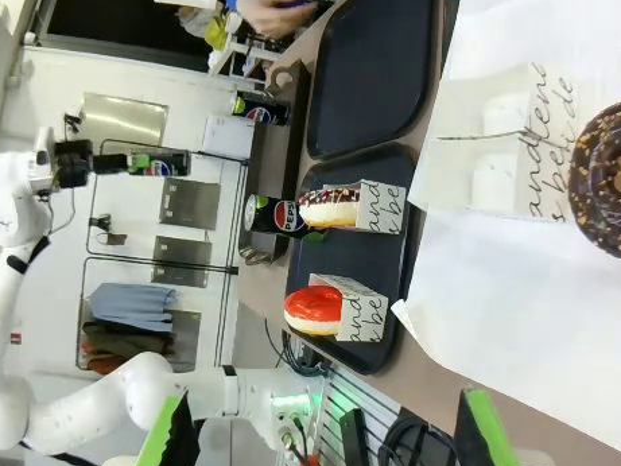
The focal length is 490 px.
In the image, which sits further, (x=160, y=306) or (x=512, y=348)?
(x=160, y=306)

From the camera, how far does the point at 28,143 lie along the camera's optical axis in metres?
3.283

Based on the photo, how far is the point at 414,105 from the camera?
534 millimetres

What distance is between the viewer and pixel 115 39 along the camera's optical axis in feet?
12.156

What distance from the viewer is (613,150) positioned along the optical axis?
231mm

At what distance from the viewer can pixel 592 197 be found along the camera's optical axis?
24.0cm

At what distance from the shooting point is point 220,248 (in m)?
3.730

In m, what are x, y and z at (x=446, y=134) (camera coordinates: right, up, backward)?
(0.114, 0.084, -0.396)

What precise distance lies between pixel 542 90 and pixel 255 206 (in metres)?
0.451

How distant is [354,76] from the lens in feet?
2.282

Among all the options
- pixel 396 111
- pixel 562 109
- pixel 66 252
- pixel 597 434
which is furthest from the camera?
pixel 66 252

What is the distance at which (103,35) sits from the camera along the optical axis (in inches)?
144.32

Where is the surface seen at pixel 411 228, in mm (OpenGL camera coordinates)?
(107, 6, -512)

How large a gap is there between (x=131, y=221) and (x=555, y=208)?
3.527m

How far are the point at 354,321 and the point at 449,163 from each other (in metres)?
0.206

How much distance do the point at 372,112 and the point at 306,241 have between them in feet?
0.813

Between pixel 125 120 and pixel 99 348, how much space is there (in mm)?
1763

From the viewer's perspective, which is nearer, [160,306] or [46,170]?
[46,170]

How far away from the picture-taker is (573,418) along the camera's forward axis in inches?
10.66

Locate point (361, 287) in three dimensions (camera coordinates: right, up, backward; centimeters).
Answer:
(6.1, -6.5, -57.7)

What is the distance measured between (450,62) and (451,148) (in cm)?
10.8

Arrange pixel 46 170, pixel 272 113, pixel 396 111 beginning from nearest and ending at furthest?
pixel 396 111 → pixel 46 170 → pixel 272 113

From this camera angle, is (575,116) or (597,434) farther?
(575,116)
